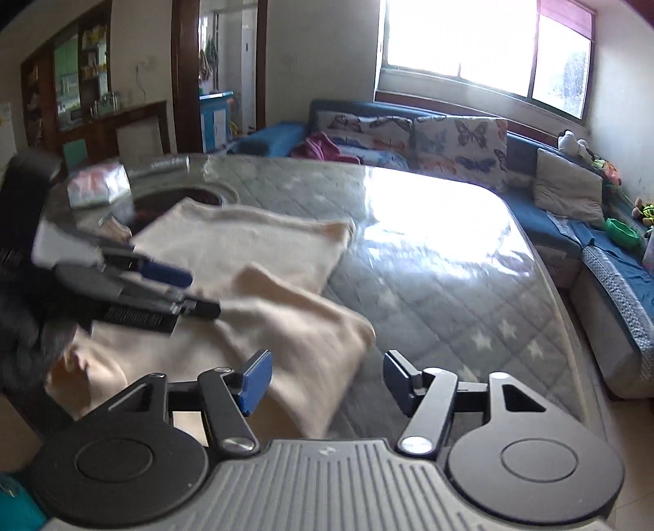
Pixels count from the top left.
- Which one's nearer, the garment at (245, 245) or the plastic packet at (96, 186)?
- The garment.
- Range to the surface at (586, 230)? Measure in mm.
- Estimated at 1274 mm.
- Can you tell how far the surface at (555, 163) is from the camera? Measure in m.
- The depth is 1.472 m.
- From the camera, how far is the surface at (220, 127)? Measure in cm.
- Depth: 307.3 cm.
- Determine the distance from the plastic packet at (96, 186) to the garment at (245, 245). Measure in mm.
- My estimate is 397 mm.
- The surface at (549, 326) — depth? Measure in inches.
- About 10.7 in.
